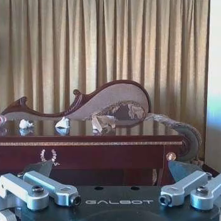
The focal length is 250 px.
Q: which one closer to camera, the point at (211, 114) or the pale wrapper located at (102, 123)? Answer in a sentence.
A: The nearer to the camera, of the point at (211, 114) and the pale wrapper located at (102, 123), is the pale wrapper located at (102, 123).
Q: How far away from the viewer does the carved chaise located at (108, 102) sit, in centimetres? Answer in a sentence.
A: The carved chaise located at (108, 102) lies at roughly 260.4 centimetres from the camera.
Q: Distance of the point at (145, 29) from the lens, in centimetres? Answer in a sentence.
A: The z-distance from the camera to the point at (145, 29) is 323.2 centimetres.
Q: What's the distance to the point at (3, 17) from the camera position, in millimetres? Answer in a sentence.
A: The point at (3, 17) lies at roughly 2988 millimetres from the camera.
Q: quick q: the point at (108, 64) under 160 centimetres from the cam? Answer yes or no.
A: No
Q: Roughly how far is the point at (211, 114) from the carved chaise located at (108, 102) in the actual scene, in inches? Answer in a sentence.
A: Between the point at (211, 114) and the carved chaise located at (108, 102), the distance is 47.5 inches.
